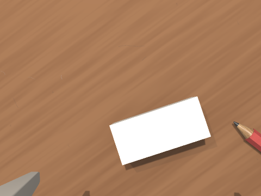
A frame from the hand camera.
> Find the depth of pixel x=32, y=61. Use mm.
231 mm
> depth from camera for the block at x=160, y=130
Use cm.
19.7 cm
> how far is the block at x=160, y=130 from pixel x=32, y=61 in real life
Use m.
0.119 m
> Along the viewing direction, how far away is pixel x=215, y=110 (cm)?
22.0 cm
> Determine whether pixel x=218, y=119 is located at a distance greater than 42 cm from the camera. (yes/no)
no
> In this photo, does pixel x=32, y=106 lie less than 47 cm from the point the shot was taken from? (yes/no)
yes
